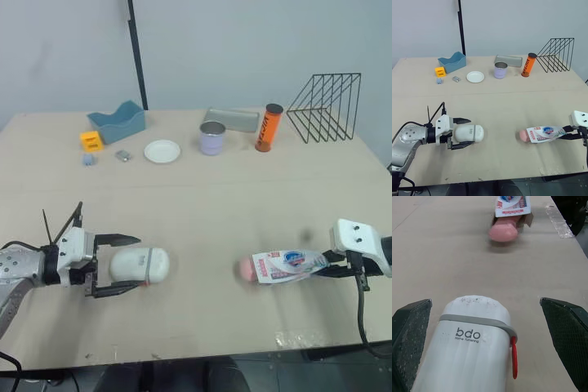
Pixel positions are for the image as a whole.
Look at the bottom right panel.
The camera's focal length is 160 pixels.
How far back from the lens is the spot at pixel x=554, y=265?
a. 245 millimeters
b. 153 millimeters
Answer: a
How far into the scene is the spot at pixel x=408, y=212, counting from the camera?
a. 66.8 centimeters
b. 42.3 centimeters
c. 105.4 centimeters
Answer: b
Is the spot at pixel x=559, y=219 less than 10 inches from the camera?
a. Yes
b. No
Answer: b
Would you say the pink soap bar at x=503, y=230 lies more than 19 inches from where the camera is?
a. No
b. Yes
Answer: a
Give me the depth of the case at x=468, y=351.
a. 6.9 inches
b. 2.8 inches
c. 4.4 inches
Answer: c
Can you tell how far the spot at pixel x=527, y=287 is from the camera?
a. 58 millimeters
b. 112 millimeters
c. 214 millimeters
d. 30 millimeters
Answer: c
